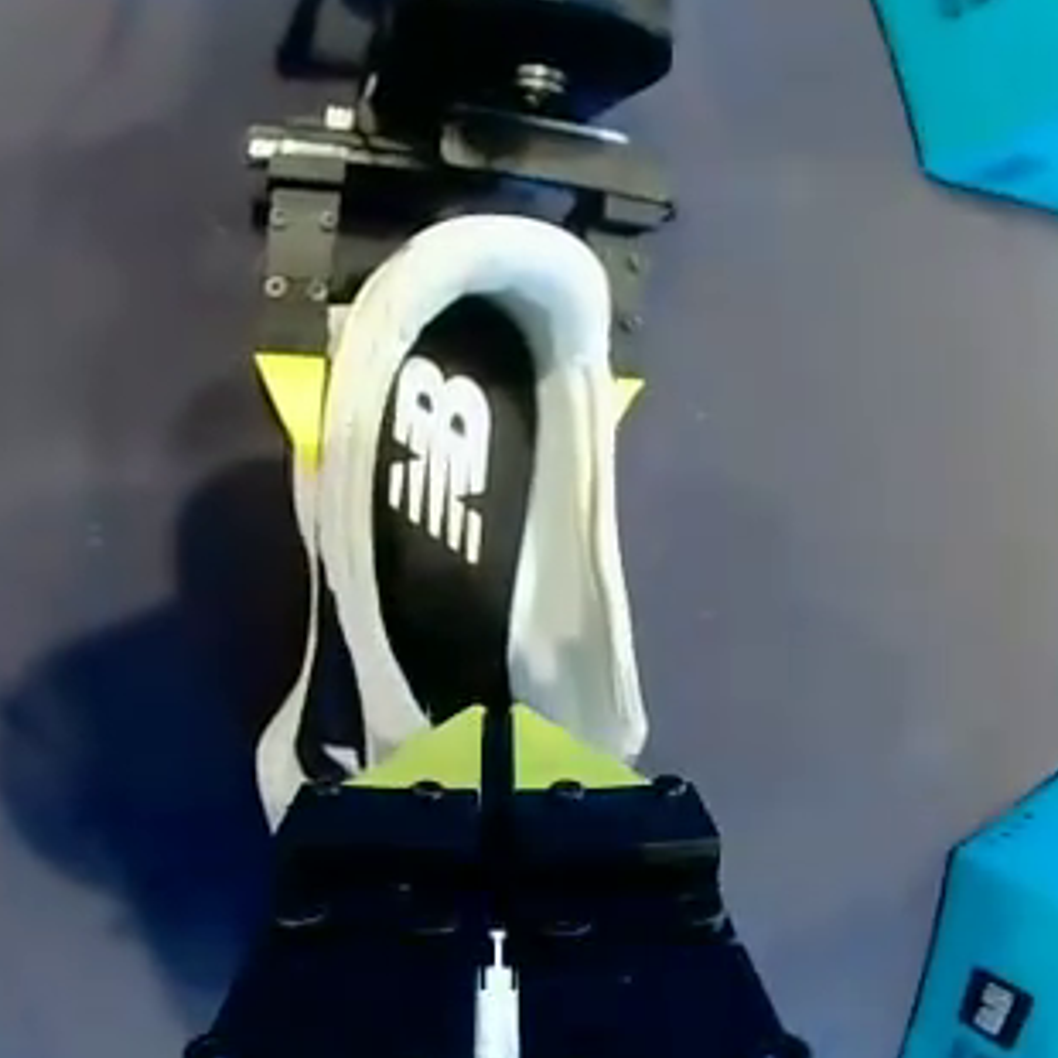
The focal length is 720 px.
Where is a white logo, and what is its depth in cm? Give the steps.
Pixel: (441, 418)
Endpoints: (436, 536), (443, 375)
Span in the image = sqrt((443 - 436)^2 + (536 - 375)^2) = 161 px
True span: about 4.9 cm
Distance = focal length * true span / span in the image = 720 * 4.9 / 161 = 21.9 cm
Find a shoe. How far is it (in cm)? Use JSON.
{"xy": [459, 520], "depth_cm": 21.9}
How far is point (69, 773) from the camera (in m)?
0.215
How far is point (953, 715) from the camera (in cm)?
33.1
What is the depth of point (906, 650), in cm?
31.9
